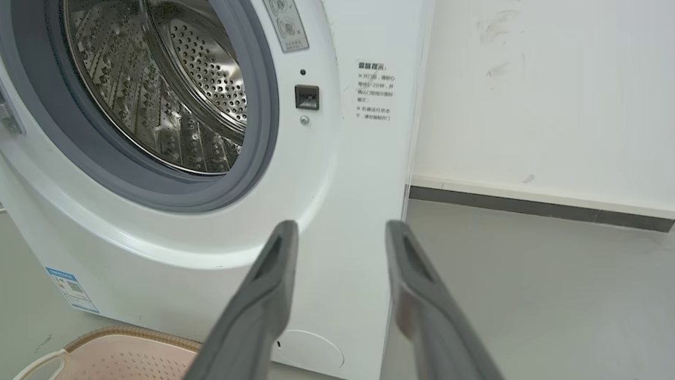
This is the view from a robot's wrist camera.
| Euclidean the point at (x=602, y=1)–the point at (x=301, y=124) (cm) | 72 |
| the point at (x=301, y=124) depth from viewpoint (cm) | 35 |
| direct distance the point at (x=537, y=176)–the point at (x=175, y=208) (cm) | 85 |
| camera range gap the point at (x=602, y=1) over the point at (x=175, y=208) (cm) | 24 |
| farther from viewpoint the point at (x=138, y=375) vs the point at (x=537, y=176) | point at (x=537, y=176) |
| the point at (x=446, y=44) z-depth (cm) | 82 |
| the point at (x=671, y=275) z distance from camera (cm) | 77 |
